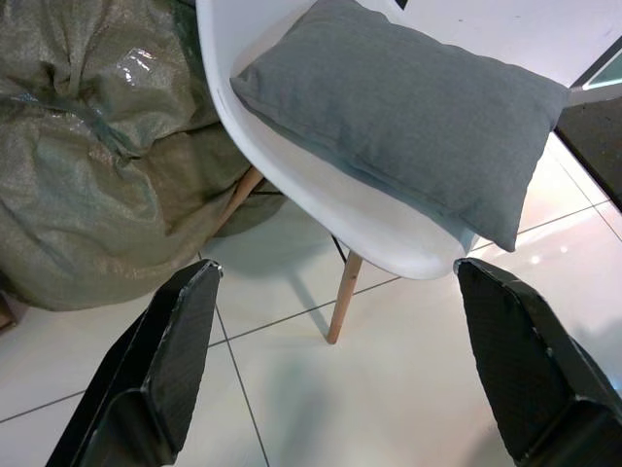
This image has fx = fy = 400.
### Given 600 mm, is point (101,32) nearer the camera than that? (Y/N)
Y

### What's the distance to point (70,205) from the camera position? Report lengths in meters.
0.554

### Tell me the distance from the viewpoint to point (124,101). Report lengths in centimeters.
48.6

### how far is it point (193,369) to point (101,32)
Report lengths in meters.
0.490

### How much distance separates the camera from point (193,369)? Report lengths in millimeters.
91

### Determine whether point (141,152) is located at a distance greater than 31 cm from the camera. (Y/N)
Y

